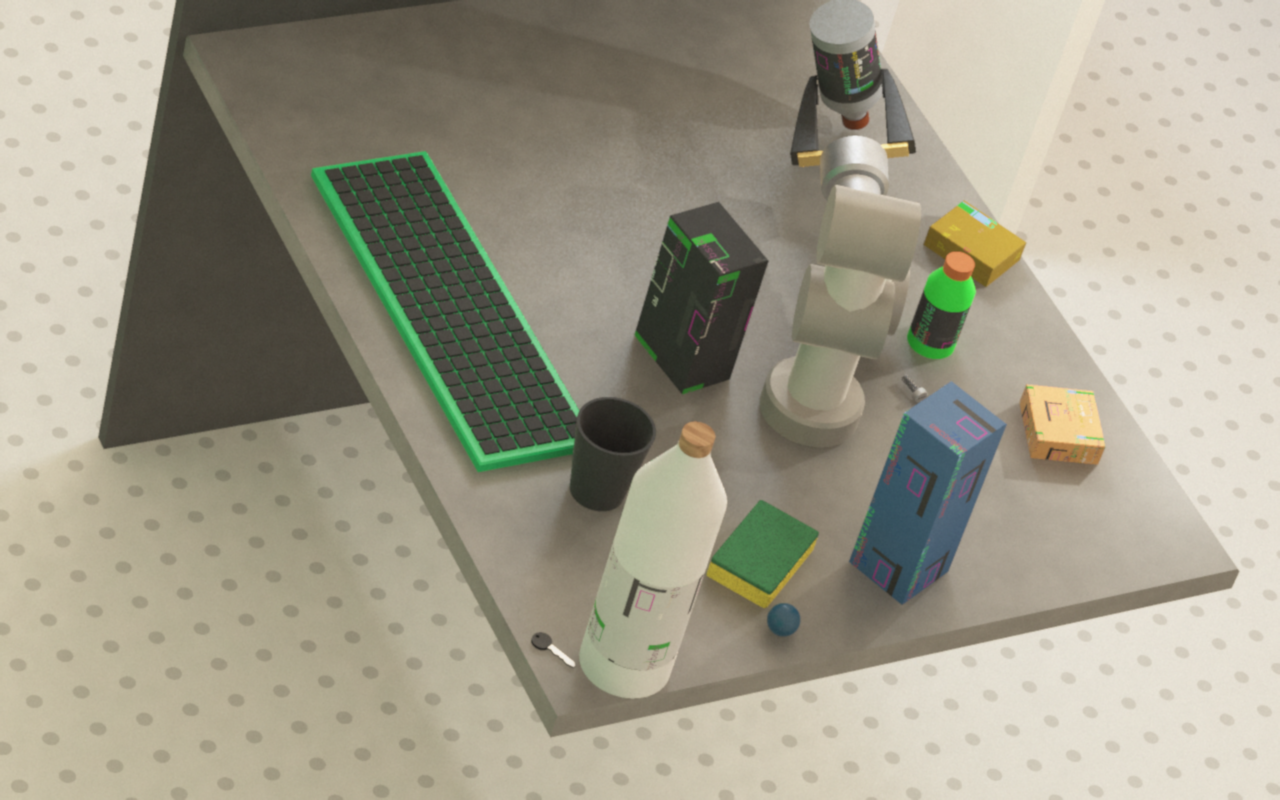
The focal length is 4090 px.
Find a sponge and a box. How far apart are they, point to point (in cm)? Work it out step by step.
Sponge: pixel (762, 553), depth ≈ 394.9 cm
Box: pixel (927, 492), depth ≈ 388.4 cm
Difference across the image ≈ 16.6 cm
Depth difference = 394.9 − 388.4 = 6.5 cm
Distance = √(difference across the image² + depth difference²) = √(16.6² + 6.5²) = 17.8 cm
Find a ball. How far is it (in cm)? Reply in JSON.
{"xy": [783, 619], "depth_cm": 389.1}
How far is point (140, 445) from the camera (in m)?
4.794
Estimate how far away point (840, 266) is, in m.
3.971
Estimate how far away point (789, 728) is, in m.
4.700
